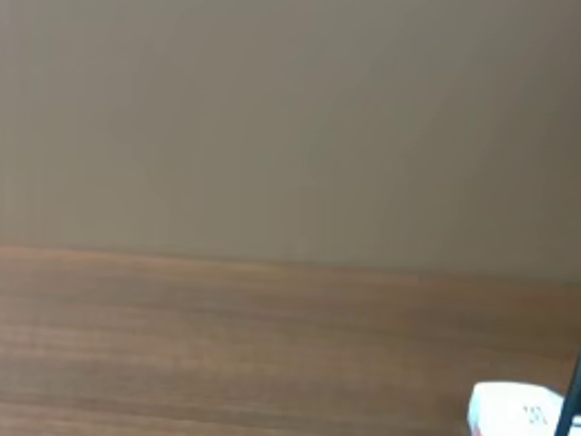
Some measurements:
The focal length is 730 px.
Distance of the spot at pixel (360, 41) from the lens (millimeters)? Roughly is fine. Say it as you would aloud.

Five hundred seventy-eight millimetres.

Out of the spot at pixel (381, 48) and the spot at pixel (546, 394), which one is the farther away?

The spot at pixel (381, 48).

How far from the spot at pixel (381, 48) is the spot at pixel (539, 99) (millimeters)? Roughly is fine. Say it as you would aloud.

One hundred thirty-four millimetres.

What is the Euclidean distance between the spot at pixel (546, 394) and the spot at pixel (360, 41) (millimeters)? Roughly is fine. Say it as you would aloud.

Three hundred three millimetres.

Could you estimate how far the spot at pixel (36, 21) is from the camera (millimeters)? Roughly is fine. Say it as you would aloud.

Five hundred seventy-five millimetres.

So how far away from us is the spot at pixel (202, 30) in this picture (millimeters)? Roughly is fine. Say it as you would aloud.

Five hundred seventy-six millimetres.

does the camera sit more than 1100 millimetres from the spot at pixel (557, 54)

No.

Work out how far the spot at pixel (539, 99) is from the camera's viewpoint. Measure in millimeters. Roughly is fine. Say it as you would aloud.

Five hundred ninety-three millimetres.

